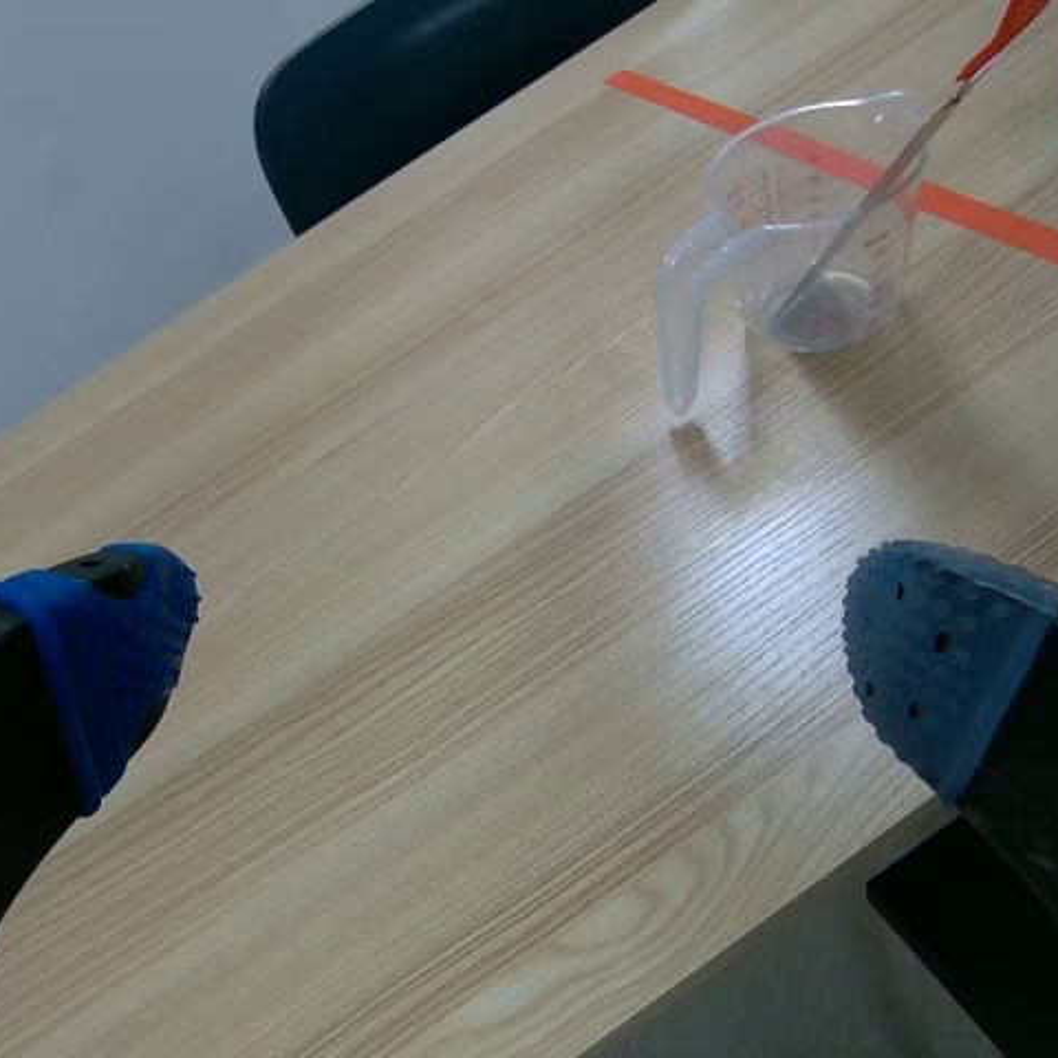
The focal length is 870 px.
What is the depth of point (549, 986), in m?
0.294
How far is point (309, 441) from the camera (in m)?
0.526
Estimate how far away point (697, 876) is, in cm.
29.8
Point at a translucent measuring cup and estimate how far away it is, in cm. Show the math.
Location: (785, 186)
Endpoints: (742, 135), (832, 348)
Apparent span = √((832 - 742)² + (348 - 135)²) = 231 px
Physical span ≈ 11.0 cm
Distance from the camera = focal length · physical span / apparent span = 870 · 11.0 / 231 = 41.4 cm
